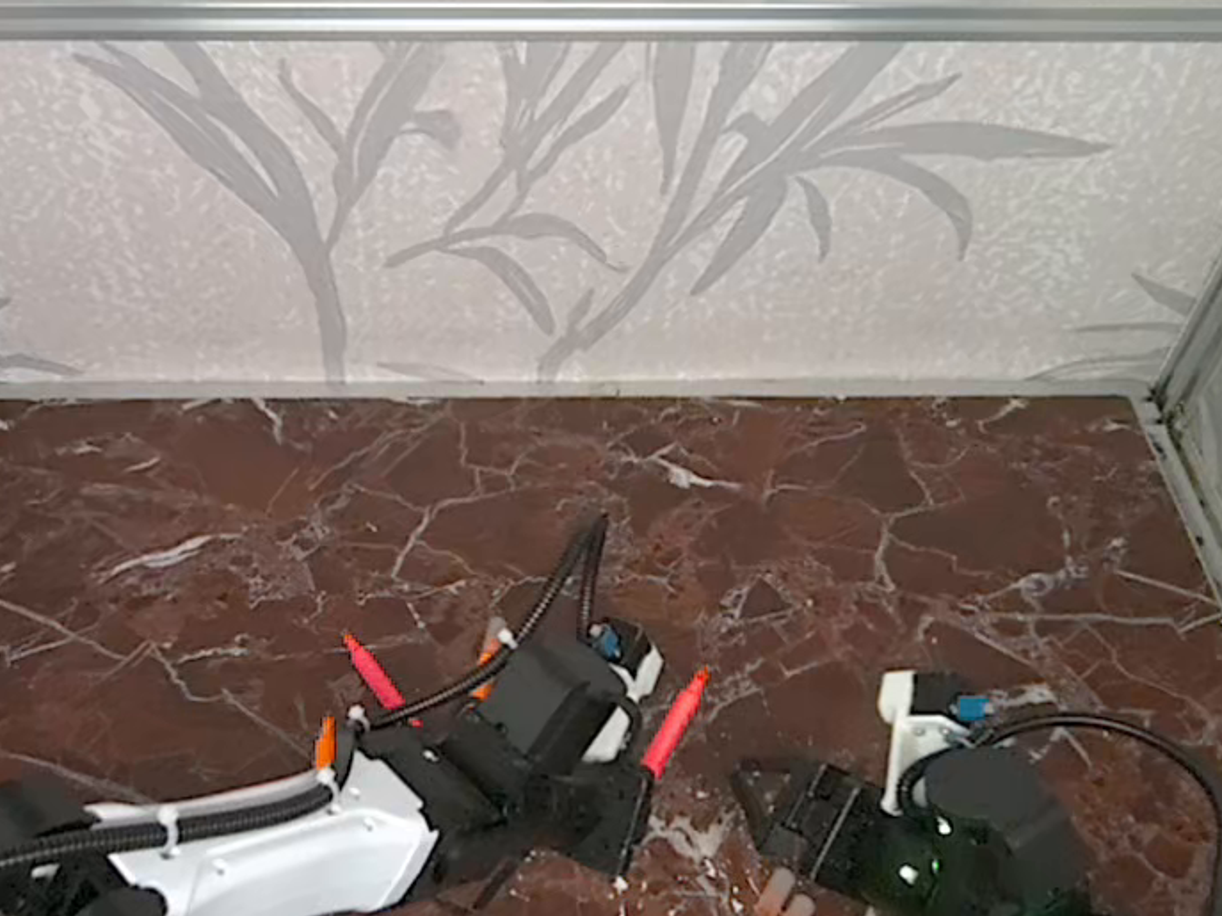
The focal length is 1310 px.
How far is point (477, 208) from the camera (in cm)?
113.0
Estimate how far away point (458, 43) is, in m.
1.01
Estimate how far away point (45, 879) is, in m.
0.51
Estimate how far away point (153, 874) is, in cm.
49.6
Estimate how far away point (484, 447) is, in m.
1.20
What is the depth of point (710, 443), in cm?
120.3
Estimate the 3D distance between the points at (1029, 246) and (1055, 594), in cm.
31.5
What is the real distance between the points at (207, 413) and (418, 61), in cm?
39.4
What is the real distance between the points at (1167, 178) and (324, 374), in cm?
76.8
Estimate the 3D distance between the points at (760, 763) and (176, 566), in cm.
53.8
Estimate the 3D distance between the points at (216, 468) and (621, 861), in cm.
58.0
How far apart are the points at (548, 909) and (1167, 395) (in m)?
0.80
